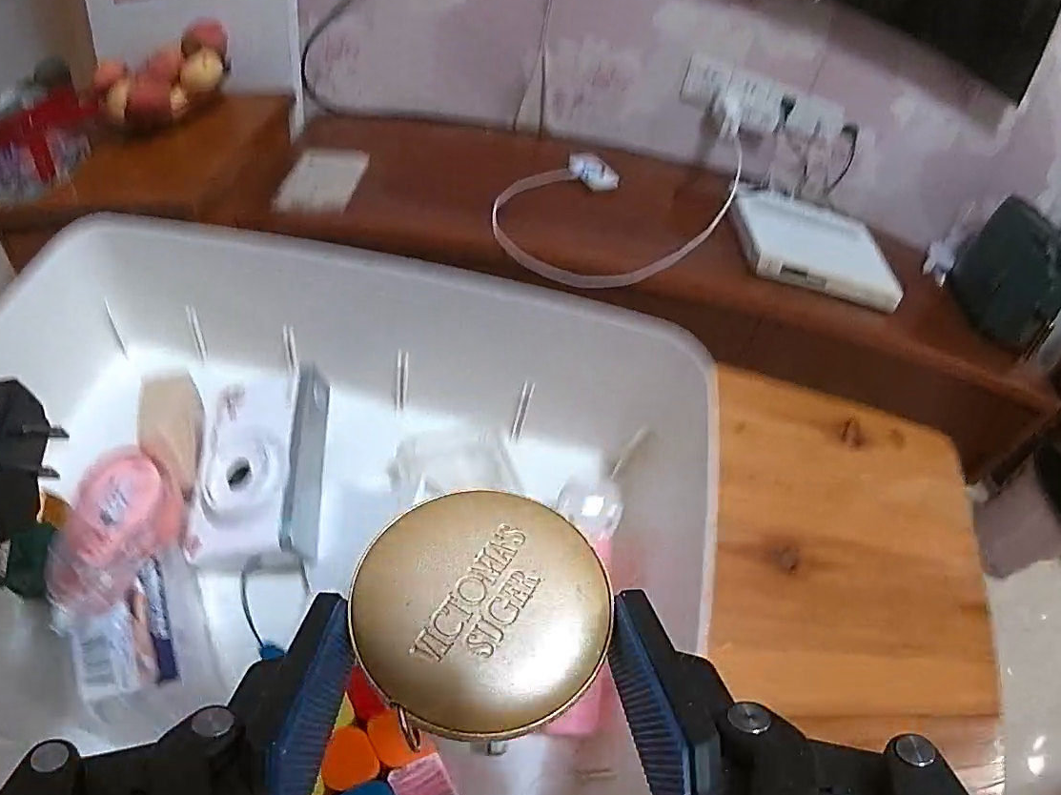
A card covers exactly one half of the image, left or right. Which half must it be if the part of the bin @ x=694, y=391 is hidden?
right

Working up from the photo's lower edge, would the colour cube @ x=370, y=782 be met sooner than the round gold compact?
yes

Would rotating the camera to the right push the bin @ x=694, y=391 further from the centre of view?
no

Suppose the planner flips the frame vertically. Which side, right or left, holds the colour cube @ x=370, y=782?
left

If this photo were rotated 180 degrees, which would then sit nearer the bottom edge, the round gold compact or the colour cube @ x=370, y=782?
the round gold compact

